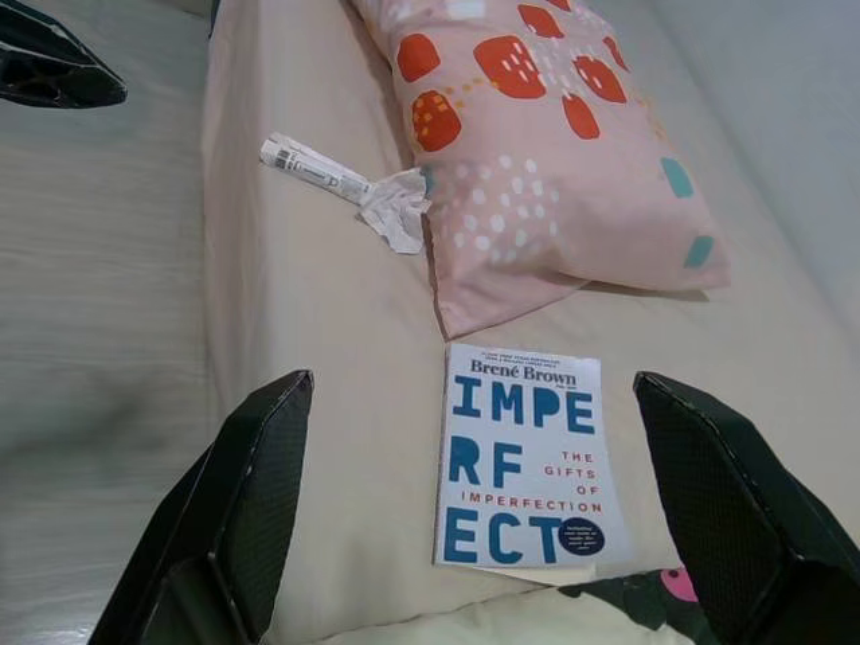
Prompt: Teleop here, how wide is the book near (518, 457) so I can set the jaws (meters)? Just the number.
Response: 0.150

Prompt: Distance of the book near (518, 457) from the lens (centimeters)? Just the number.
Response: 48.4

